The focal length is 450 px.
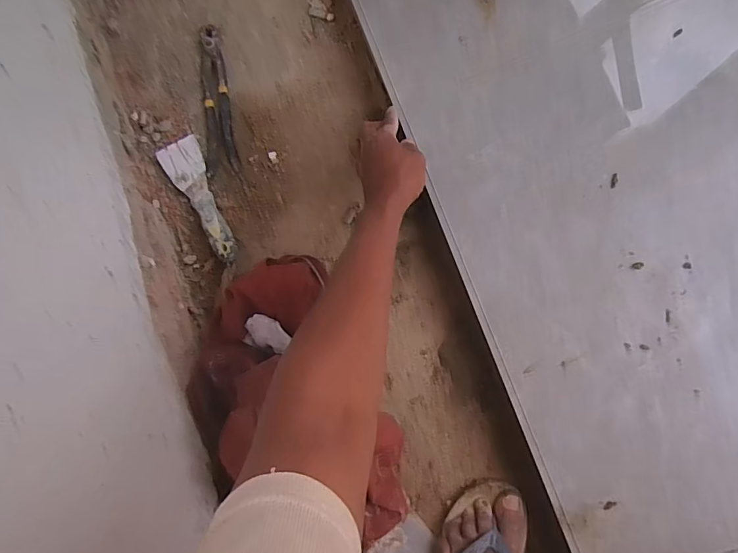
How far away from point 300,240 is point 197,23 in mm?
357

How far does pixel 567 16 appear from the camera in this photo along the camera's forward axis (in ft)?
1.80

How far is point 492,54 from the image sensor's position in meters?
0.56

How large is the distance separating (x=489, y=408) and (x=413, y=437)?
0.10m

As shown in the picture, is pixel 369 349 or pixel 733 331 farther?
pixel 733 331

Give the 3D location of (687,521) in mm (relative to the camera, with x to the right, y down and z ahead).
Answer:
(343, 263, 489)

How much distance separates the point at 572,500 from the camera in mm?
507

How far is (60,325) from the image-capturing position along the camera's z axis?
1.317 feet

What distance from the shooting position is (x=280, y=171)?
2.075 ft

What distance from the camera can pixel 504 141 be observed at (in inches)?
21.78

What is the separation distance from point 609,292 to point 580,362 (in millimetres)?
87

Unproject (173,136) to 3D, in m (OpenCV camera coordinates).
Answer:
(-0.282, -0.201, 0.655)

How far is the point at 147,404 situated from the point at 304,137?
389 millimetres

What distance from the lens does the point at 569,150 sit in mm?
540

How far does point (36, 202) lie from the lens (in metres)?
0.43

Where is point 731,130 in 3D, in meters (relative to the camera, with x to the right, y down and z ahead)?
(0.409, -0.165, 0.513)

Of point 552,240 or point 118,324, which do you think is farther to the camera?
point 552,240

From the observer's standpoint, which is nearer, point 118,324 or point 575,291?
point 118,324

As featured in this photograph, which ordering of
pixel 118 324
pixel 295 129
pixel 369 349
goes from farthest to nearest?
pixel 295 129 > pixel 118 324 > pixel 369 349

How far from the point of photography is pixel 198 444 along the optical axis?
0.53 meters

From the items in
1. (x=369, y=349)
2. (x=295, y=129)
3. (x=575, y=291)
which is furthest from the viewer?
(x=295, y=129)

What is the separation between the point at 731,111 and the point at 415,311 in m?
0.43

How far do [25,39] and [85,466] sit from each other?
0.45 meters
